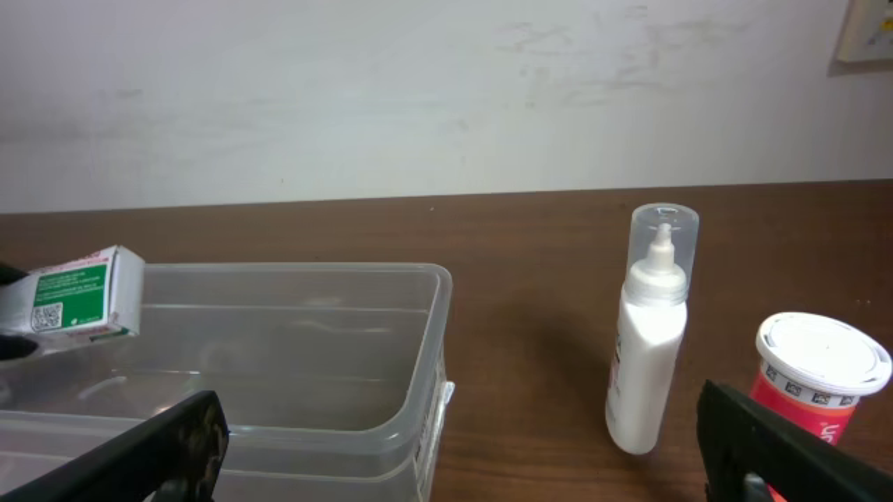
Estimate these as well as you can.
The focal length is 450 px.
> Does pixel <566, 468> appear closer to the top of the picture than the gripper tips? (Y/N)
N.
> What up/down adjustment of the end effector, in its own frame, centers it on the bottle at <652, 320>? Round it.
The up/down move of the end effector in its own frame that lines it up with the bottle at <652, 320> is 5 cm down.
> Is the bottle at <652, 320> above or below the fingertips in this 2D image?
The bottle at <652, 320> appears above the fingertips in the 2D image.
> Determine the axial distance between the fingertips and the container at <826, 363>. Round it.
Measured along the approach axis, the fingertips are short of the container at <826, 363> by 7 cm.
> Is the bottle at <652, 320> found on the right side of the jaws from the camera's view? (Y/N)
Y
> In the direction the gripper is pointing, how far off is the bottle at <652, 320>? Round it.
Moving straight along its axis, the tool tip reaches the level of the bottle at <652, 320> after 12 cm.
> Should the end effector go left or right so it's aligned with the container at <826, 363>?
The container at <826, 363> lies to the gripper's right.
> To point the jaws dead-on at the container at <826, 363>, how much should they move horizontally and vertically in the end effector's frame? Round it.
To line the gripper up with the container at <826, 363> in its own frame, it should move 15 cm to the right and 4 cm down.
